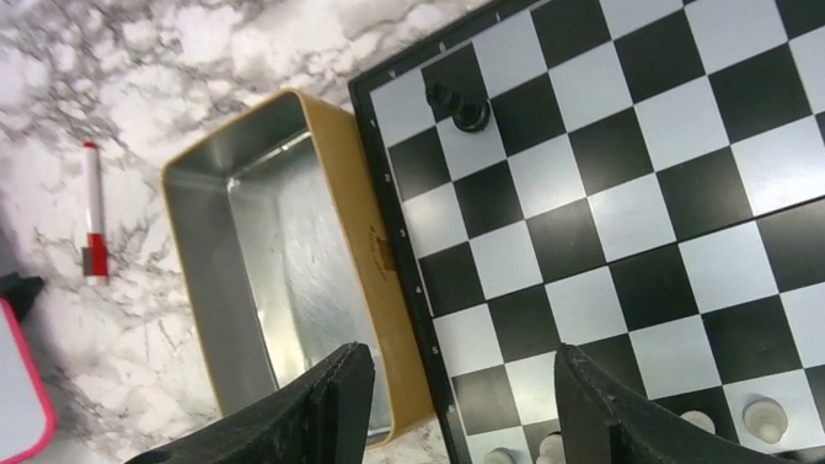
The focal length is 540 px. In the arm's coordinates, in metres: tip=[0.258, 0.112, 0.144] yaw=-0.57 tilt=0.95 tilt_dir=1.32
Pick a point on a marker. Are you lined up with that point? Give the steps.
Marker: at (95, 251)
Where the gripper would land if it went straight down: (569, 327)
Offset right in the image ≈ -0.374 m
Offset up in the image ≈ 0.052 m
Image right, in the arm's axes = (cos(yaw), sin(yaw)) = (cos(-0.57), sin(-0.57)) = (0.842, -0.540)
Image up, in the arm's axes = (-sin(yaw), cos(yaw)) = (0.540, 0.842)
Move = offset right · image right + offset up · image up = -0.374 · (0.842, -0.540) + 0.052 · (0.540, 0.842) = (-0.287, 0.246) m
Target = tip + move = (0.258, 0.112) + (-0.287, 0.246) = (-0.029, 0.358) m
Length of the move = √((-0.287)² + 0.246²) = 0.378 m
Lined up (within 0.02 m)? 0.378 ≥ 0.02, so no
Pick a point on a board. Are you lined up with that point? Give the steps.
Board: at (710, 212)
Where the gripper would land if it went straight down: (569, 327)
Offset right in the image ≈ 0.063 m
Offset up in the image ≈ 0.050 m
Image right, in the arm's axes = (cos(yaw), sin(yaw)) = (cos(-0.57), sin(-0.57)) = (0.842, -0.540)
Image up, in the arm's axes = (-sin(yaw), cos(yaw)) = (0.540, 0.842)
Move = offset right · image right + offset up · image up = 0.063 · (0.842, -0.540) + 0.050 · (0.540, 0.842) = (0.080, 0.008) m
Target = tip + move = (0.258, 0.112) + (0.080, 0.008) = (0.338, 0.120) m
Length of the move = √(0.080² + 0.008²) = 0.080 m
Lined up (within 0.02 m)? 0.080 ≥ 0.02, so no
